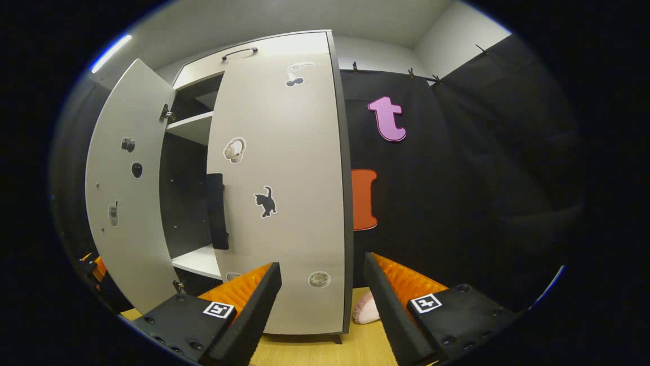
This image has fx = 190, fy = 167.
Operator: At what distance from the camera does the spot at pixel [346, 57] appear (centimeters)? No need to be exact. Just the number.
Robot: 96
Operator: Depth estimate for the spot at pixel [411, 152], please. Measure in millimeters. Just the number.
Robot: 800
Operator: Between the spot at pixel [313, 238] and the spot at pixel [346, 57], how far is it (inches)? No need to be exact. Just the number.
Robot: 51
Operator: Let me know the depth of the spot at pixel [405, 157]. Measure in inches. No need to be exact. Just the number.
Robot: 31
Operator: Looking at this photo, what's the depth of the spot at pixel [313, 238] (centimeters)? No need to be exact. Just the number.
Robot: 29
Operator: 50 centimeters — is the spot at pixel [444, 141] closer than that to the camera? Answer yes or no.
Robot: No
